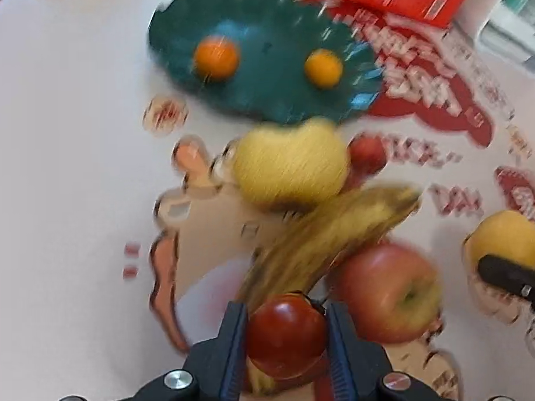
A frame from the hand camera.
Q1. Which direction, right or left in the image, do you nudge the red apple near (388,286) to move it nearer the rough yellow pear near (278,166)?
A1. Left

Q2. Starting from the centre of the picture, which direction leads away from the red apple, right or left?
A2. Left

Q3. Would someone be mistaken to describe the small red tomato near (287,334) as smaller than the rough yellow pear?
A3. No

Q4. Suppose the rough yellow pear and the small red tomato near (287,334) traded spots. Would the rough yellow pear then be farther from the camera than the small red tomato near (287,334)?
A4. No

Q5. Could a hand that only just wraps around the rough yellow pear manage to wrap around the small red tomato near (287,334)?
A5. Yes

